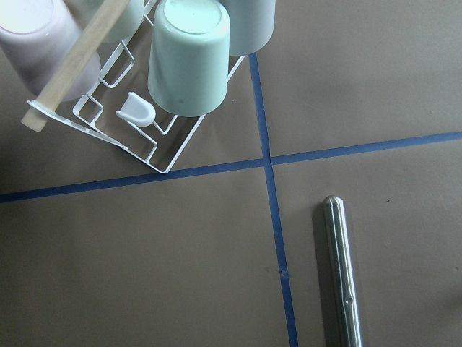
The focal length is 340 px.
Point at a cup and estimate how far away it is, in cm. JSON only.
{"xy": [190, 47], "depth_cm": 24.7}
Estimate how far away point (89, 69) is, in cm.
31.0
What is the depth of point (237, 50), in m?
0.309
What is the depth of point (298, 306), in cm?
39.3
